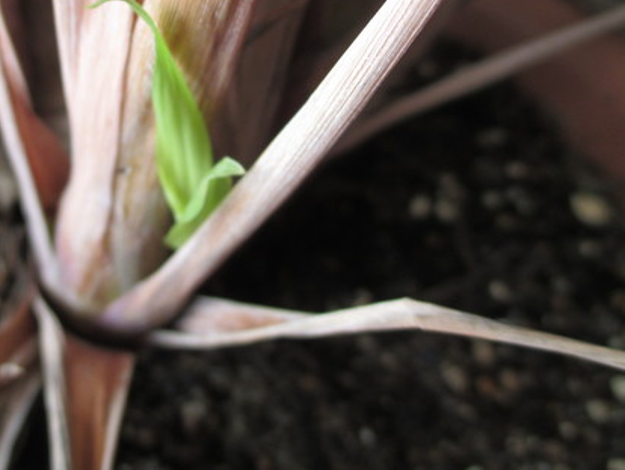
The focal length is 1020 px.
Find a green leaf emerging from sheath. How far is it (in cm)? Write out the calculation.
Location: (181, 141)
Edges: (136, 2), (203, 219)
Apparent size = √((203 - 136)² + (219 - 2)²) = 227 px
Actual size ≈ 2.3 cm
Distance from the camera = focal length · actual size / apparent size = 1020 · 2.3 / 227 = 10.3 cm
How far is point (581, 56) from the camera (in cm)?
17.8
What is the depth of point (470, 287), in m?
0.16
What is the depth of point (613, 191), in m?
0.18
